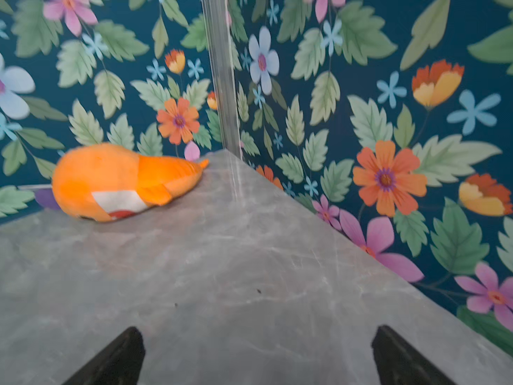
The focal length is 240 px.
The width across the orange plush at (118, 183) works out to 9 centimeters.
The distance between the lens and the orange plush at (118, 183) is 31 centimeters.
